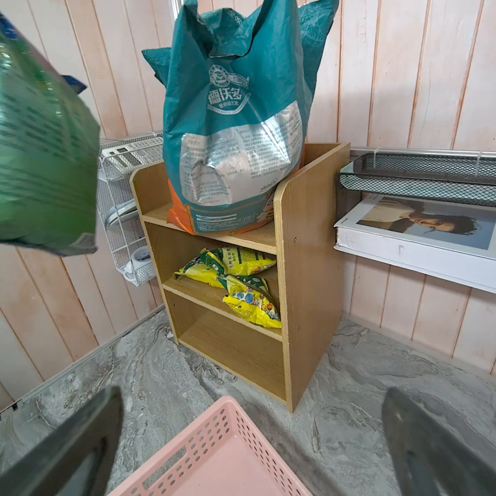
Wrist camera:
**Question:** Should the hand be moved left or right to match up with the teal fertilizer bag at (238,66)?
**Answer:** Left.

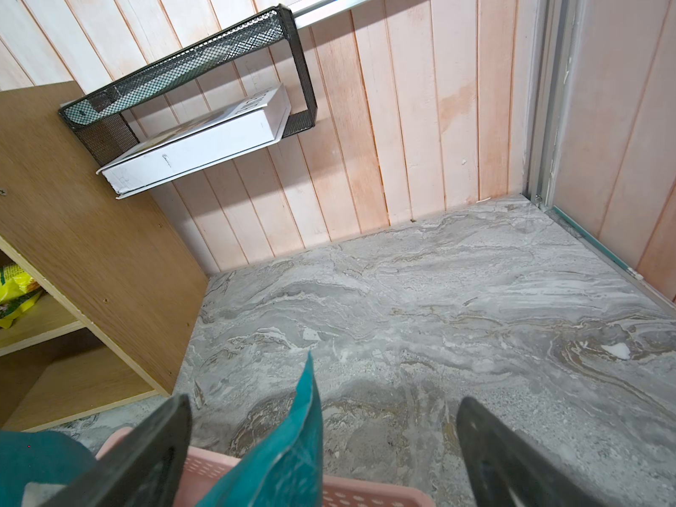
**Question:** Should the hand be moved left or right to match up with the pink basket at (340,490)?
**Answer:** Right.

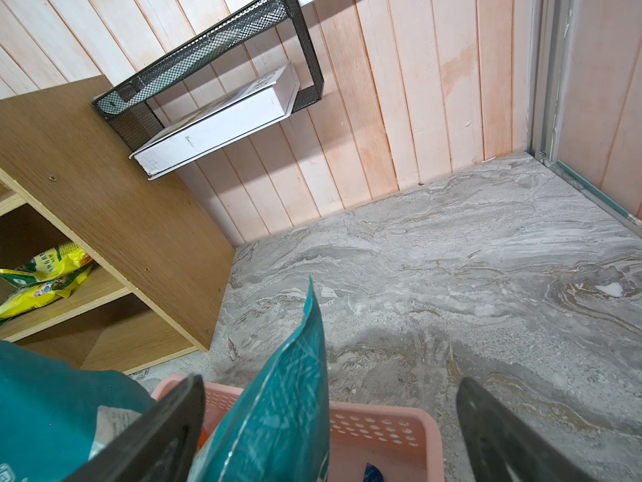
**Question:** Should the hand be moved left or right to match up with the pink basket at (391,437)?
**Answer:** Right.

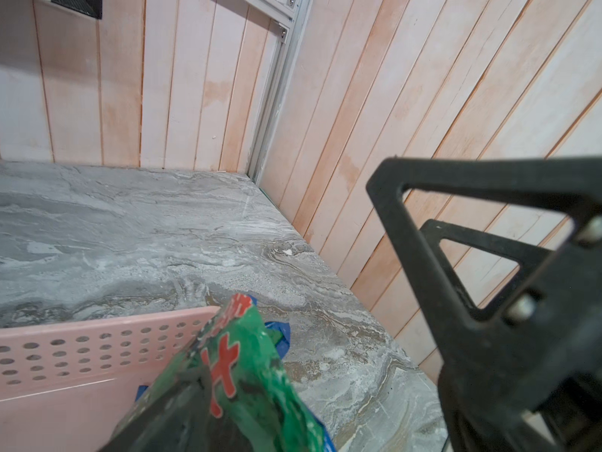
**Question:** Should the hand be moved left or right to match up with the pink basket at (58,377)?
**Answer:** Left.

